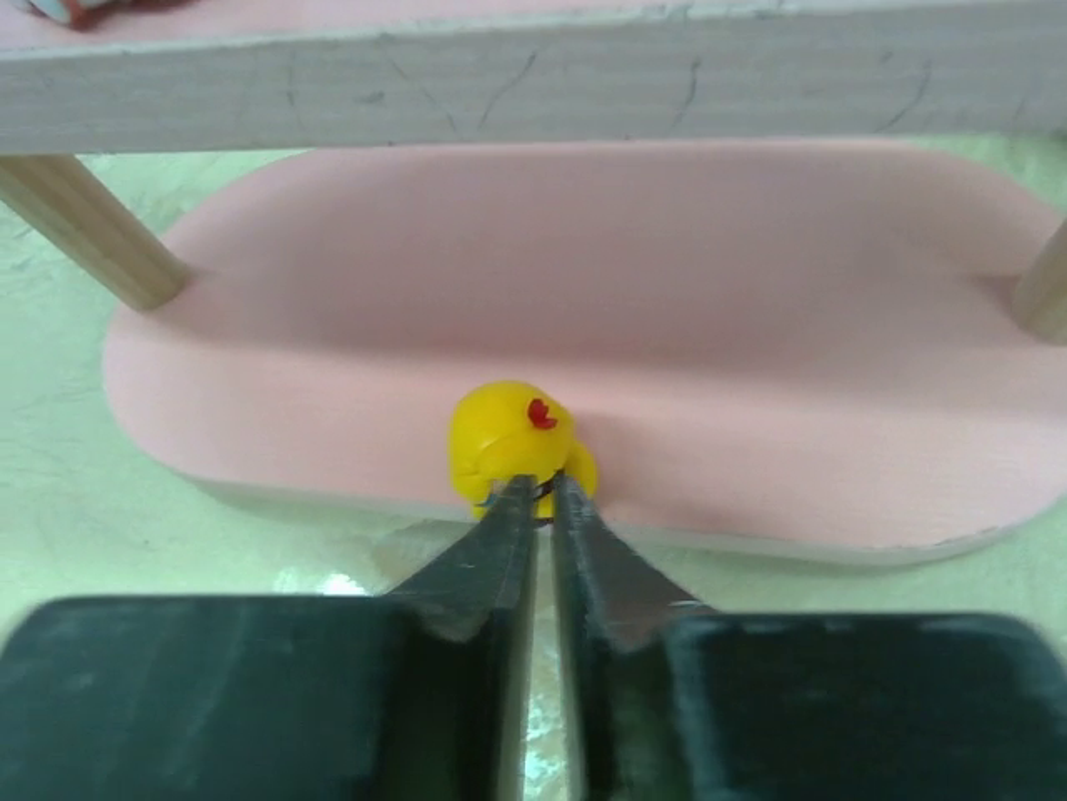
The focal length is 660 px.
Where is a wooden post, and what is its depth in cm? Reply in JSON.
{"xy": [50, 191], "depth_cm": 23.2}
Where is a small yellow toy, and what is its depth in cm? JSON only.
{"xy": [509, 433], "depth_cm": 17.2}
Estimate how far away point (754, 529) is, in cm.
20.1
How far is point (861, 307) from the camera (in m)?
0.231
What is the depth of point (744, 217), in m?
0.259
